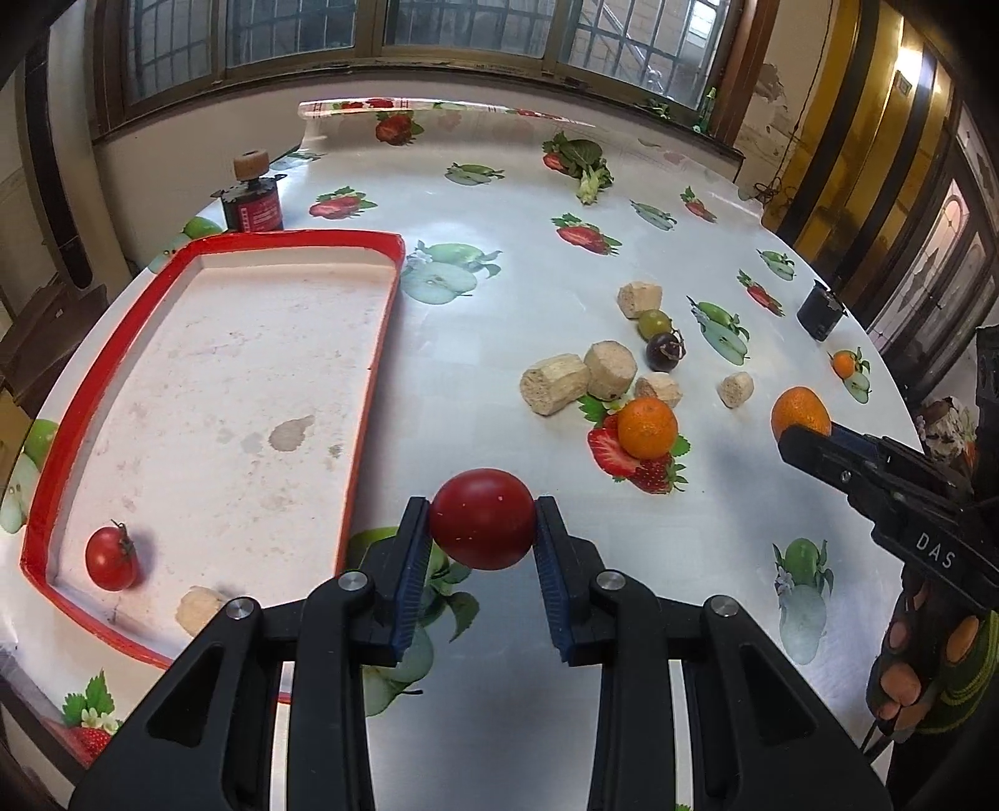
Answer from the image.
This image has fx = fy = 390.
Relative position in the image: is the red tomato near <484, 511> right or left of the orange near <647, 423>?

left

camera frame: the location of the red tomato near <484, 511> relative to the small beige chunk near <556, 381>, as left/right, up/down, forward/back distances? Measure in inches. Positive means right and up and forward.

[-1.6, -1.7, -4.1]

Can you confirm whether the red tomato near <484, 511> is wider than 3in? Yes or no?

No.

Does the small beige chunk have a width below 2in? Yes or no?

Yes.

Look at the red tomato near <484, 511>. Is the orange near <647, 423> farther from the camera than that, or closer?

farther

